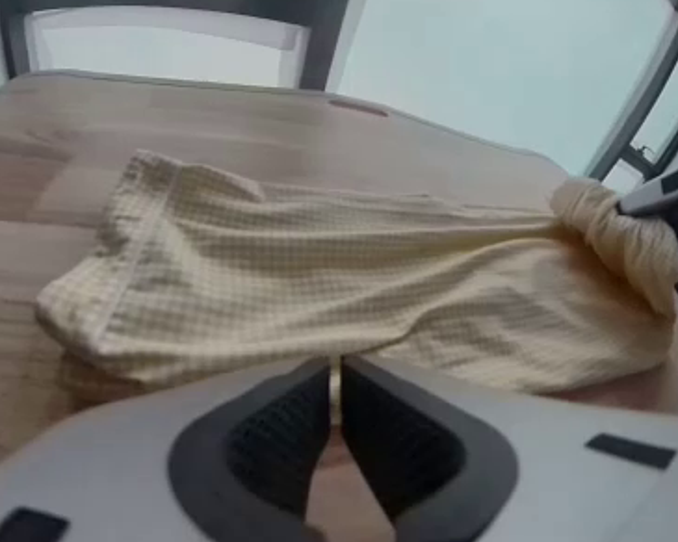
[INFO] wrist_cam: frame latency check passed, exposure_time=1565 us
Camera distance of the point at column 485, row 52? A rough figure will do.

71 centimeters

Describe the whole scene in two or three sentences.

A pale yellow checked piece of fabric, possibly a garment, lies wrinkled across a wooden tabletop, with its right end bunched up near another gripper or tool. A grey and black gripper reaches in from the bottom of the view. Dark frames and pale, bright surfaces are visible behind the table.

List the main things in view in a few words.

Checked yellow fabric, wooden table, gripper, dark frames

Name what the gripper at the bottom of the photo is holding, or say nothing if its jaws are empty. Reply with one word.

Nothing

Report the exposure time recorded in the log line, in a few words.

1565 us

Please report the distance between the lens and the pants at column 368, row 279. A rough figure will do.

22 centimeters

